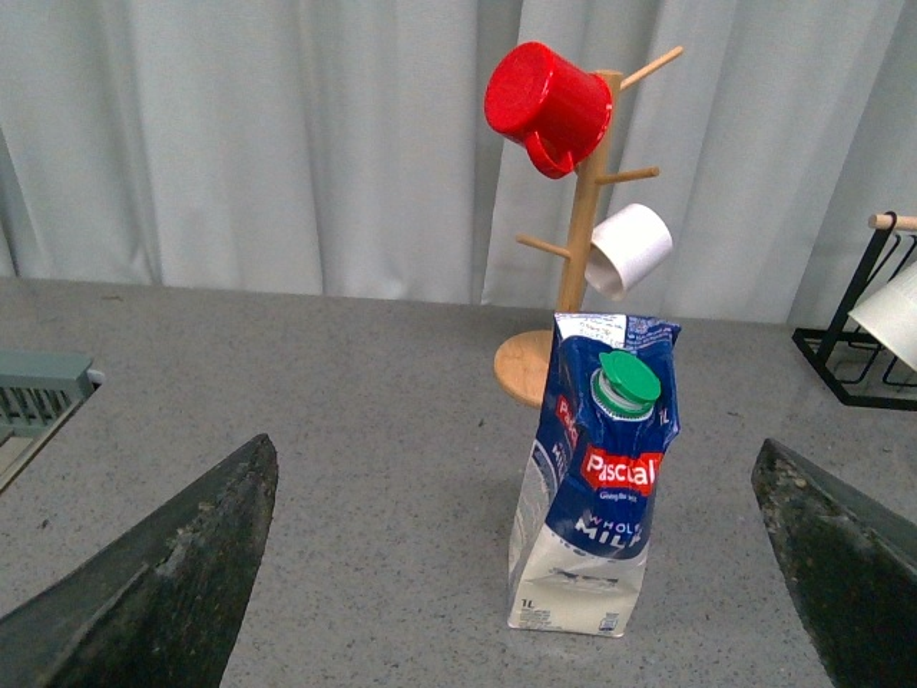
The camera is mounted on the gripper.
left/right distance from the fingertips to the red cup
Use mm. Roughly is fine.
right: 54

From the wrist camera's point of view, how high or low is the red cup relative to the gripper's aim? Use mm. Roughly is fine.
up: 17

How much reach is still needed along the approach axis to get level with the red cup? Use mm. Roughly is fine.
345

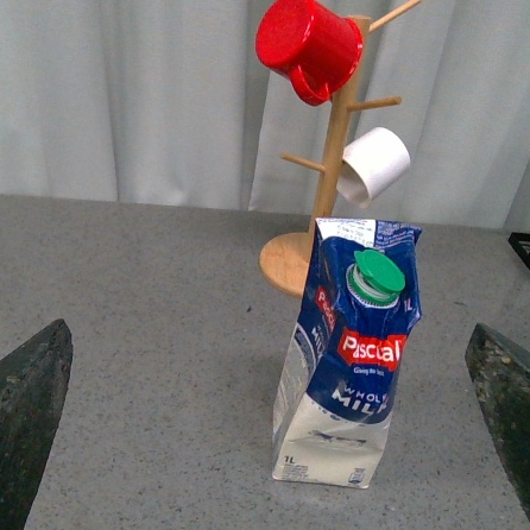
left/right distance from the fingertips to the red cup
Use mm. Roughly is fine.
right: 64

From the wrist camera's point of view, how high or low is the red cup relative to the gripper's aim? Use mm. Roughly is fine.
up: 19

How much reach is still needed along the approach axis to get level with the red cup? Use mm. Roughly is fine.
344

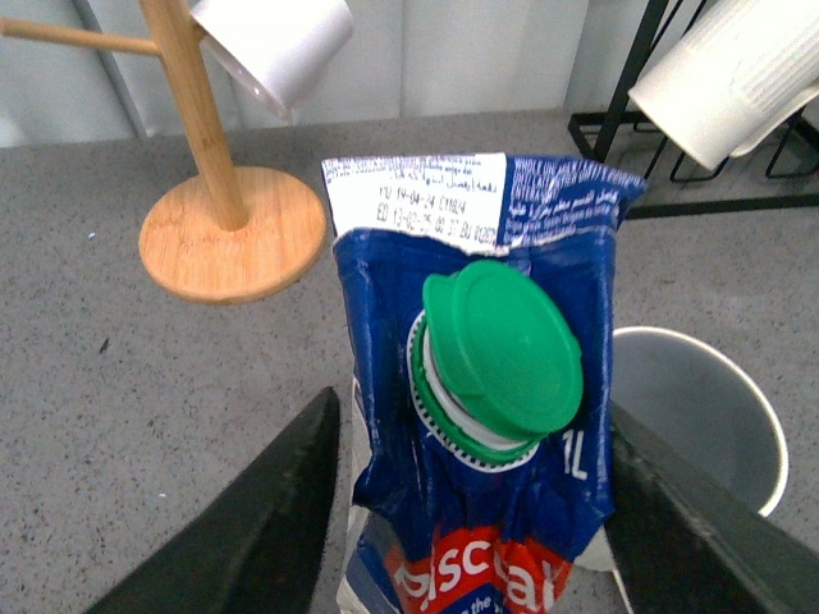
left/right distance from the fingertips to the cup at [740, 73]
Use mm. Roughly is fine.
right: 187

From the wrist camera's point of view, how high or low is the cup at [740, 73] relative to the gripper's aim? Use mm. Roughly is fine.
up: 41

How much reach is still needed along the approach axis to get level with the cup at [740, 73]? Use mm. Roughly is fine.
253

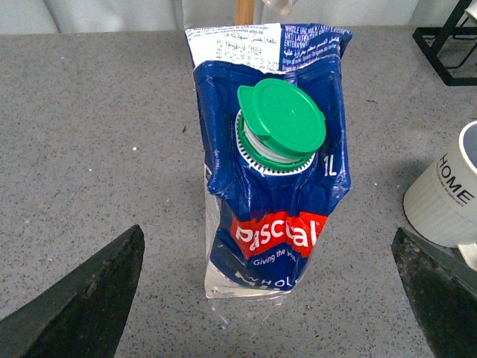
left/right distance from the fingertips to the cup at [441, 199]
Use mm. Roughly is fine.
right: 163

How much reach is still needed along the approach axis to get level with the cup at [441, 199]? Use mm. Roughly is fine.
131

